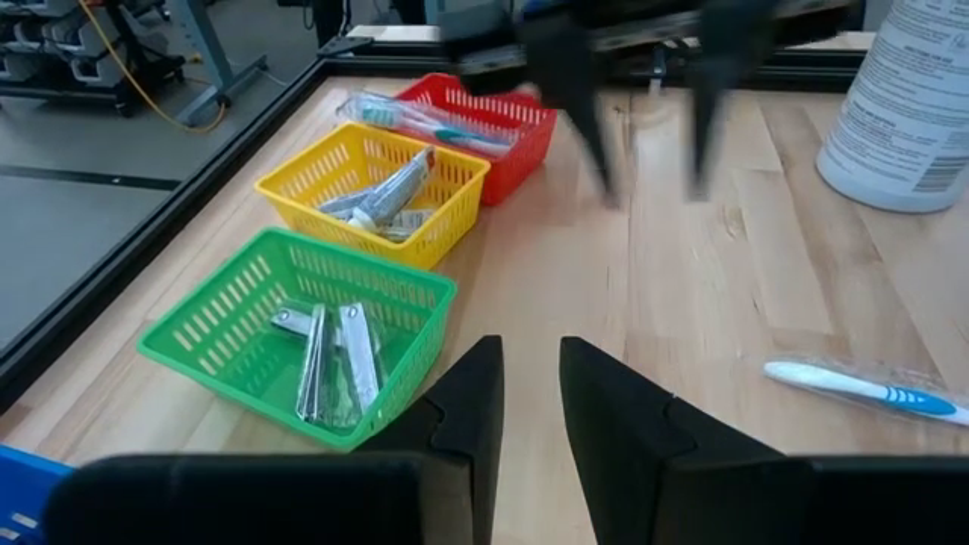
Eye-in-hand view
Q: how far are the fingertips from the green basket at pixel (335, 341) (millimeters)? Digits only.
236
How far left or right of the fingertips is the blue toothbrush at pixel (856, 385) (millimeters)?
right: 203
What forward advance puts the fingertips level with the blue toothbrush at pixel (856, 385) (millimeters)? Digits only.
148
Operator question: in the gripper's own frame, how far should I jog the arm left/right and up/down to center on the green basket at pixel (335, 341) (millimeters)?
left: 110 and down: 92
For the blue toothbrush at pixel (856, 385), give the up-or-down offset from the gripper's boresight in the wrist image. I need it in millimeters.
down: 100
